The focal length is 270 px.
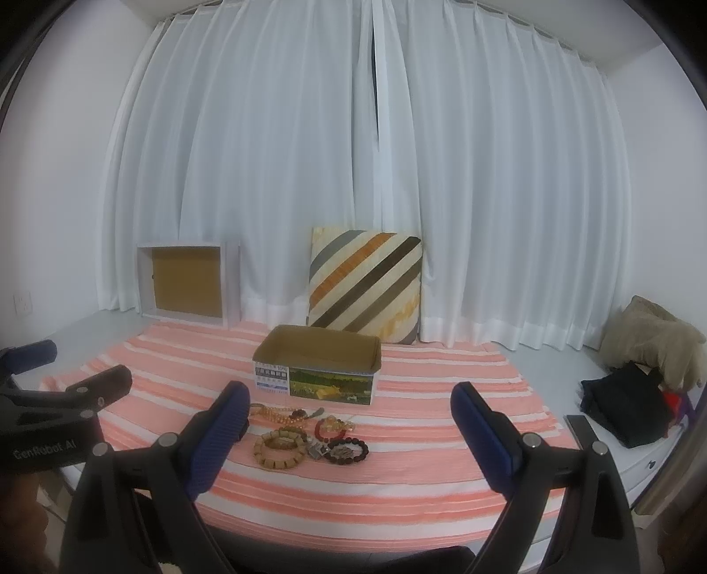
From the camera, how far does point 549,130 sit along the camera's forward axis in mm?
690

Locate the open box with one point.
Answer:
(316, 366)

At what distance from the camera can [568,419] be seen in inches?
19.44

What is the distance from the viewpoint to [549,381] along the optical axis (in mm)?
683

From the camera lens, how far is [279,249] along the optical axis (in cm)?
89.9

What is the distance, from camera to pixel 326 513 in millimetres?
303

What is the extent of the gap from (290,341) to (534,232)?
0.94 metres

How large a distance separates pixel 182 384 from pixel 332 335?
0.42m

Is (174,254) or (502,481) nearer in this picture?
(502,481)

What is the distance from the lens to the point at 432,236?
0.87m

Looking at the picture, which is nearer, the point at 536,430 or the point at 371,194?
the point at 536,430

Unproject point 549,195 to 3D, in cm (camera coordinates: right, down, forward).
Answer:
(78.3, -42.8, 78.1)

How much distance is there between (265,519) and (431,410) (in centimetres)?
42.5

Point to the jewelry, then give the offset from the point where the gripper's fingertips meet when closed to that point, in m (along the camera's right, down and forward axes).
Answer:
(309, 434), offset (-0.076, 0.210, 0.344)

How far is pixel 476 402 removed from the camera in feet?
0.31

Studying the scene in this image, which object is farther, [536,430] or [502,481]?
[536,430]

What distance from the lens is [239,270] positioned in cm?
95.1

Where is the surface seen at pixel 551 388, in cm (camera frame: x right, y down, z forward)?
(63.4, 26.0, 64.2)

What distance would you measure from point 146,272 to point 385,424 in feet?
3.65
